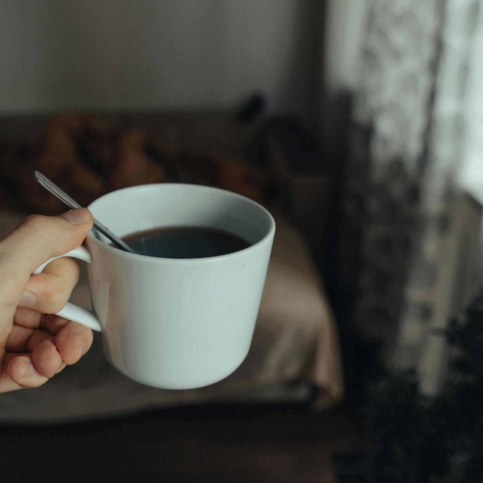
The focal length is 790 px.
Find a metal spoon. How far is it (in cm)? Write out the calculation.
Position in the image: (78, 206)
Edges: (34, 173), (132, 253)
Size in the image = √((132 - 34)² + (253 - 173)²) = 127 px
Real size ≈ 5.9 cm
Distance from the camera = focal length × real size / size in the image = 790 × 5.9 / 127 = 36.7 cm
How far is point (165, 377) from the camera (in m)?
0.389
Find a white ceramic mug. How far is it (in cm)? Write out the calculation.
Position in the image: (172, 290)
Edges: (156, 385), (193, 187)
Size in the image = √((193 - 156)² + (385 - 187)²) = 201 px
Real size ≈ 9.8 cm
Distance from the camera = focal length × real size / size in the image = 790 × 9.8 / 201 = 38.5 cm
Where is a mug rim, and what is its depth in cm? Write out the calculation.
Position in the image: (182, 259)
Edges: (88, 233), (273, 224)
Size in the image = √((273 - 88)² + (233 - 224)²) = 185 px
Real size ≈ 8.5 cm
Distance from the camera = focal length × real size / size in the image = 790 × 8.5 / 185 = 36.3 cm
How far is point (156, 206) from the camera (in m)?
0.404
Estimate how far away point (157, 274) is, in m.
0.356
